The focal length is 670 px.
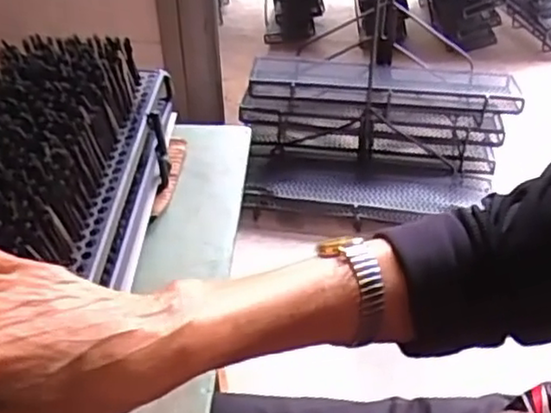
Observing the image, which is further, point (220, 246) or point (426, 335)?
point (220, 246)

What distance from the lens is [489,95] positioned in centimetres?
149.3

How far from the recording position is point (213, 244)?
0.638 metres

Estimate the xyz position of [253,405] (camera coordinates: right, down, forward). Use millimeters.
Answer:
(-16, 159, 567)

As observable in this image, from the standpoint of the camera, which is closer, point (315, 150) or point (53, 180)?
point (53, 180)

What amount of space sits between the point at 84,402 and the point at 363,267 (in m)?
0.157

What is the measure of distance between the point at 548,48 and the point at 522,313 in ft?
6.613

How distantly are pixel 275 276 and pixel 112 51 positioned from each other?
0.336m

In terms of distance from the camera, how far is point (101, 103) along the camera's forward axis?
23.08 inches

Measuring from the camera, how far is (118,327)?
1.103 feet

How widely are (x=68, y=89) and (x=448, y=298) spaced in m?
0.364

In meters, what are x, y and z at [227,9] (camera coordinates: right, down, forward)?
(-0.193, -0.799, 2.686)

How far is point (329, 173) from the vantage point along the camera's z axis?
1626 millimetres

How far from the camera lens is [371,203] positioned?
1455mm

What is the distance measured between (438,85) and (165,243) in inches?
43.88

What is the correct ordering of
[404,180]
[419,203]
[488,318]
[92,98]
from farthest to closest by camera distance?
1. [404,180]
2. [419,203]
3. [92,98]
4. [488,318]

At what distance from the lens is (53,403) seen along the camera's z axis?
325mm

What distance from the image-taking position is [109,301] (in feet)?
1.161

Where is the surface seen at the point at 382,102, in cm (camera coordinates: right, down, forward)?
(24.5, -23.9, 150.2)

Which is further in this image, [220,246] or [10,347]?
[220,246]

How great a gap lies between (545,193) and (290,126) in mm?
1246

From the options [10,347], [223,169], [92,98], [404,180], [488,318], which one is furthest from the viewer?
[404,180]

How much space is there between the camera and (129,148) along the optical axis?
2.009ft
